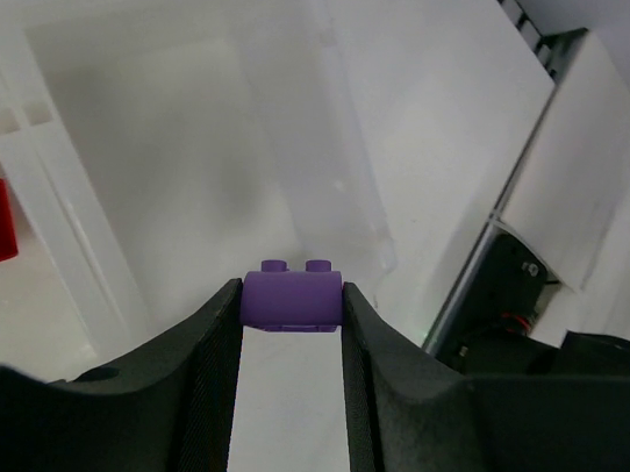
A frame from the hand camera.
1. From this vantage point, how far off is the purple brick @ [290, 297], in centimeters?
About 13.8 cm from the camera.
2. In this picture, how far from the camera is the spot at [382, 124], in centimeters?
I'd estimate 29.8 cm.
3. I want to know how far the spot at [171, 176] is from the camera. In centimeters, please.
Depth: 23.4 cm.
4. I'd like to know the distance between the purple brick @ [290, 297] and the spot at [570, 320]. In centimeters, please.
They're about 38.1 cm apart.
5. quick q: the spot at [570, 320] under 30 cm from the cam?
No
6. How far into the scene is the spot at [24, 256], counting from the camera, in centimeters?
Maybe 20.4 cm.
